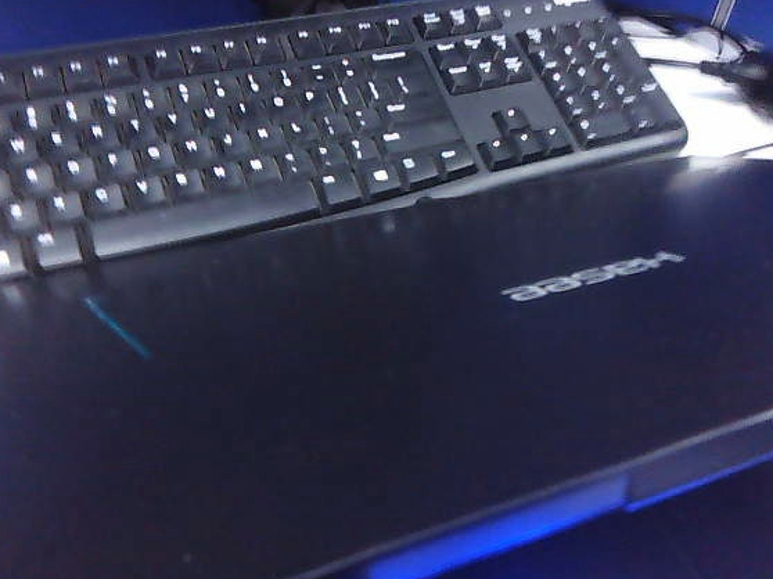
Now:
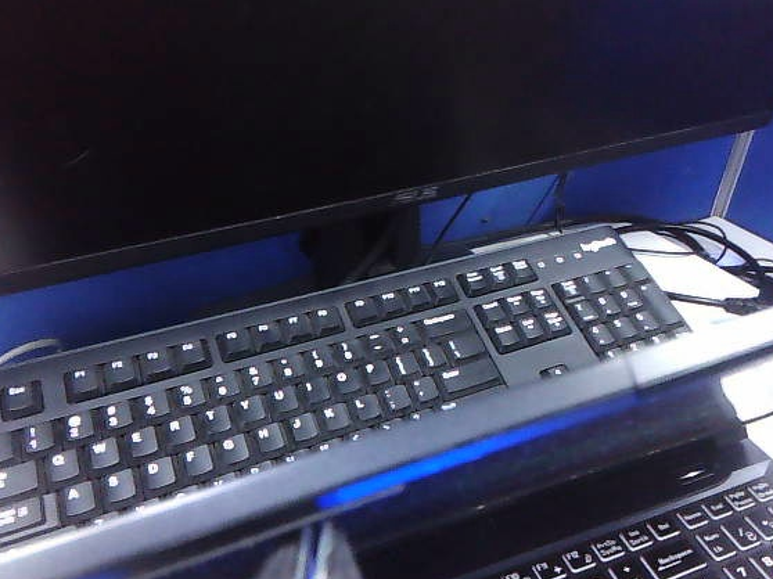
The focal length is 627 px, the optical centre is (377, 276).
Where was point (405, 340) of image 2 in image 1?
[350, 72]
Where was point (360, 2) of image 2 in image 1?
out of view
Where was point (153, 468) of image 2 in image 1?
[73, 167]
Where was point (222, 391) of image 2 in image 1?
[149, 104]
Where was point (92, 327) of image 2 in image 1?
hidden
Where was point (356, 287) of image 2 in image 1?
[302, 20]
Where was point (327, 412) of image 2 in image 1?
[262, 133]
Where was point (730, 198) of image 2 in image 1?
[731, 9]
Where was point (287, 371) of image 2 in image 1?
[220, 92]
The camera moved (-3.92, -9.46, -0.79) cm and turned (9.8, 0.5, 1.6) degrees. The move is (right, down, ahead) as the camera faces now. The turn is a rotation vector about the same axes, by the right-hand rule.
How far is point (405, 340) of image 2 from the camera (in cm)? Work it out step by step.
Match in image 1: (350, 72)
Lens distortion: small
With the camera's turn undone = (350, 72) rotated by (-9.8, -0.5, -1.6) degrees = (342, 186)
Parallax in y = 186 − 340 = -154 px
Pixels from centre = 186 − 276 = -90 px
Depth = (focal length × move down − pixels from centre × move ahead) ÷ parallax = (627 × (-9.46) − (-90) × (-0.79)) ÷ (-154) = (-5931.42 − 71.1) ÷ (-154) = -6002.52 ÷ (-154) = 39.0 cm
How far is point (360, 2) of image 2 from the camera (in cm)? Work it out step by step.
Match in image 1: out of view, so can't triangulate
Depth ≈ 29.1 cm
